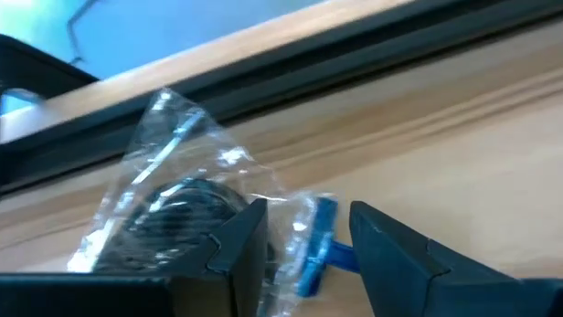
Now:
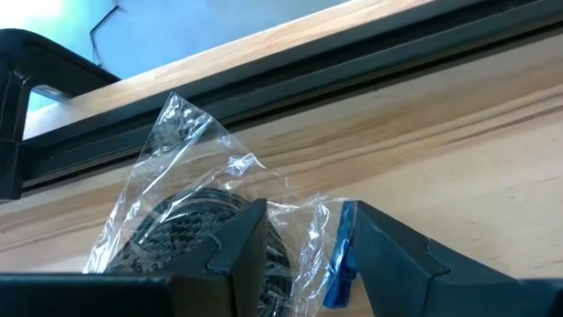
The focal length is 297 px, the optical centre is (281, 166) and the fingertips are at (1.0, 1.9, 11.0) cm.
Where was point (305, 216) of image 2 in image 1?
[291, 209]
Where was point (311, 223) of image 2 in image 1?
[296, 215]
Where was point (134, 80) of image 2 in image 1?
[115, 81]
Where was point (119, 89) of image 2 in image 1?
[99, 89]
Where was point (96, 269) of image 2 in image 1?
[84, 261]
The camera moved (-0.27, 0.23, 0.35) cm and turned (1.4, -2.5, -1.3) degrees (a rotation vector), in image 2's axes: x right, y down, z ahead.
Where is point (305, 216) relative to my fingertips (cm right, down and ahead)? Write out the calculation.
In image 1: (291, 209)
Lens distortion: small
Without the rotation = (291, 209) rotated by (-1.4, 2.5, 1.3) degrees = (303, 217)
Parallax in x = 303 - 305 = -2 px, too small to triangulate
Depth by eye ~ 12.1 cm
Right of the camera = (x - centre x) * depth / focal length = (305 - 281) * 12.1 / 297 = 1.0 cm
Down from the camera = (y - centre y) * depth / focal length = (216 - 166) * 12.1 / 297 = 2.0 cm
Offset = (right, down, depth) - fingertips = (1.0, 2.0, 12.1) - (1.0, 1.9, 11.0) = (0.0, 0.1, 1.1) cm
Would the fingertips close on that exact spot? maybe
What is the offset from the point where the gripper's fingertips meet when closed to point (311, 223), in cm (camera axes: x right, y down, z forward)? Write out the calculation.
In image 1: (296, 215)
Lens distortion: small
Without the rotation = (296, 215) rotated by (-1.4, 2.5, 1.3) degrees = (308, 223)
Parallax in x = 308 - 311 = -3 px, too small to triangulate
Depth by eye ~ 12.0 cm
Right of the camera = (x - centre x) * depth / focal length = (311 - 281) * 12.0 / 297 = 1.2 cm
Down from the camera = (y - centre y) * depth / focal length = (223 - 166) * 12.0 / 297 = 2.3 cm
Offset = (right, down, depth) - fingertips = (1.2, 2.3, 12.0) - (1.0, 1.9, 11.0) = (0.2, 0.4, 1.0) cm
Would the fingertips close on that exact spot? maybe
